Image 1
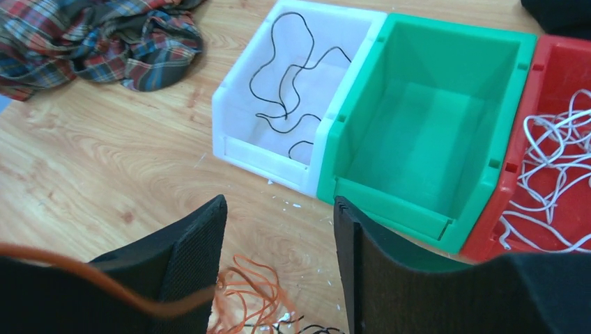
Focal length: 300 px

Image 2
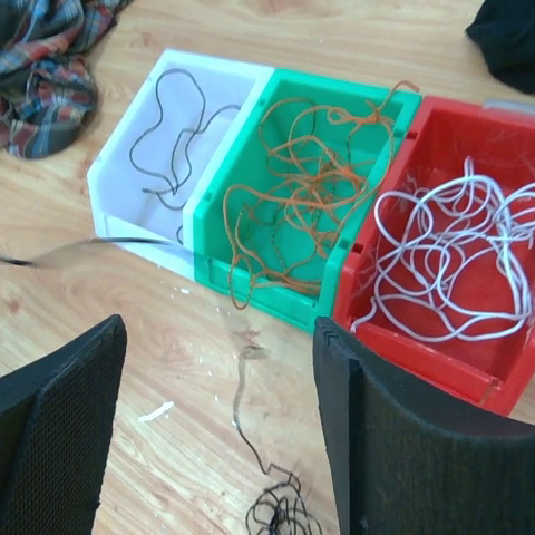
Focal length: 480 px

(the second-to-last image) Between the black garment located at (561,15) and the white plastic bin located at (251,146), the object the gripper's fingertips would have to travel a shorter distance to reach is the white plastic bin.
